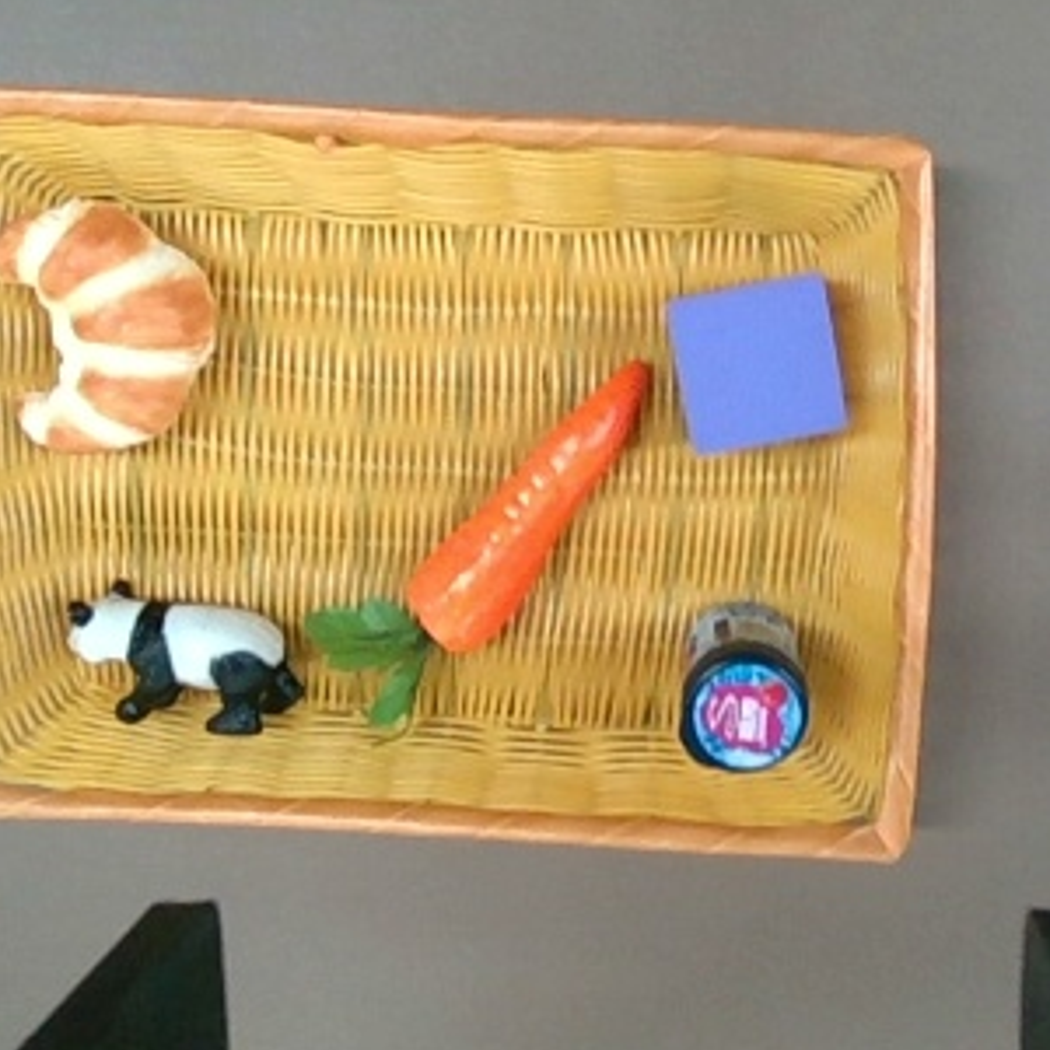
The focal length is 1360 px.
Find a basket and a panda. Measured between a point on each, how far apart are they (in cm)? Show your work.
Basket: at (428, 278), depth ≈ 57.2 cm
Panda: at (187, 645), depth ≈ 55.7 cm
Gap in the image plane ≈ 18.1 cm
Depth gap = 57.2 - 55.7 = 1.5 cm
Total distance = sqrt(gap in the image plane^2 + depth gap^2) = sqrt(18.1^2 + 1.5^2) = 18.2 cm
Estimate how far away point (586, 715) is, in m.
0.594
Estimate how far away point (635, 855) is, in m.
0.608
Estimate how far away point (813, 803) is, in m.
0.555
